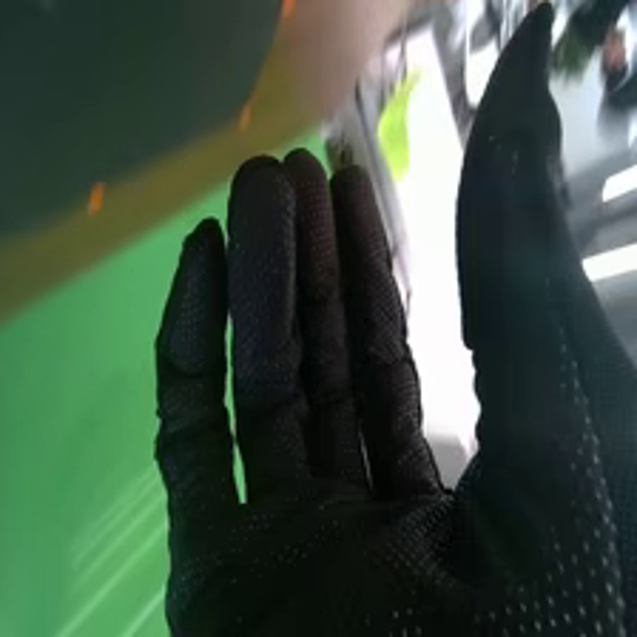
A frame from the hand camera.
Seen from the camera, which is farther off, point (410, 280) or point (174, 86)? Use a full sentence.
Out of point (410, 280) and point (174, 86), the one further from the camera is point (410, 280).
which is deeper point (78, 234) or point (445, 217)
Use a full sentence.
Of point (78, 234) and point (445, 217), the one farther from the camera is point (445, 217).
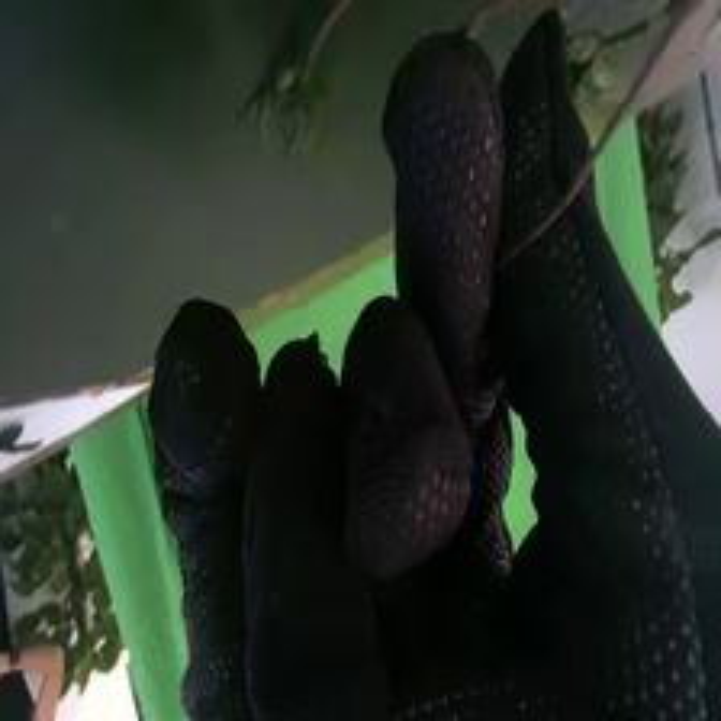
Seen from the camera, which is farther off, point (674, 152) or point (101, 516)? Use a full sentence.
Out of point (674, 152) and point (101, 516), the one further from the camera is point (674, 152).
which is deeper point (616, 201) or point (680, 114)
Use a full sentence.
Of point (616, 201) and point (680, 114), the one farther from the camera is point (680, 114).
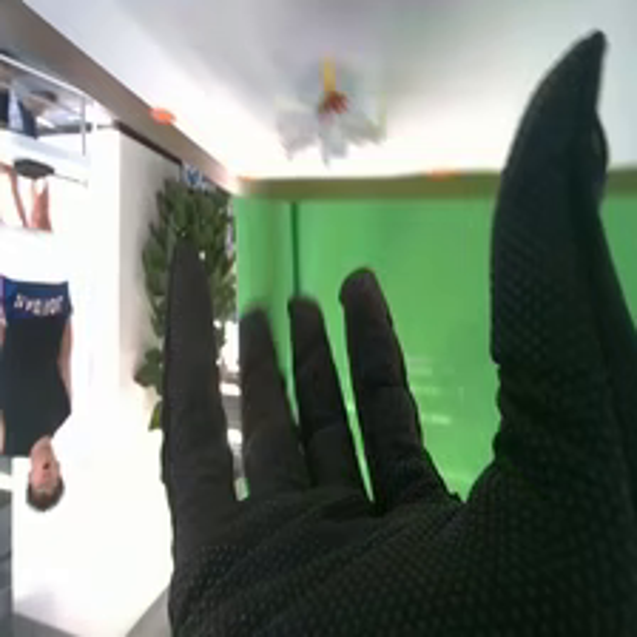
Seen from the camera, which is farther off, point (436, 351) or point (174, 183)? Use a full sentence.
Out of point (436, 351) and point (174, 183), the one further from the camera is point (174, 183).
which is deeper point (72, 538) or point (419, 297)
Use a full sentence.
Of point (72, 538) and point (419, 297), the one farther from the camera is point (72, 538).
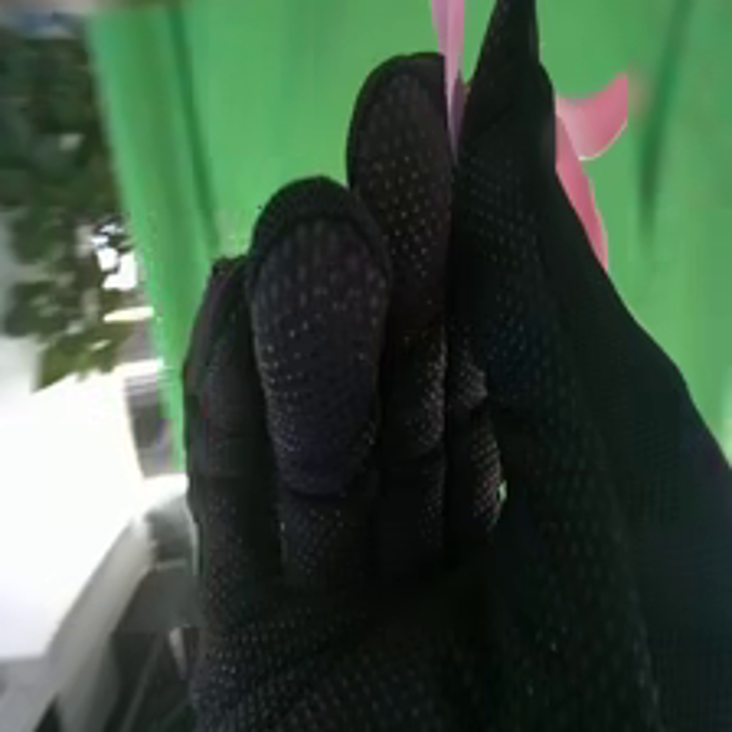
Seen from the camera, which is farther off, point (305, 155) or point (102, 583)? Use a full sentence.
Out of point (305, 155) and point (102, 583), the one further from the camera is point (102, 583).
which is deeper point (151, 622) or point (76, 47)
Use a full sentence.
Of point (151, 622) and point (76, 47), the one farther from the camera is point (151, 622).
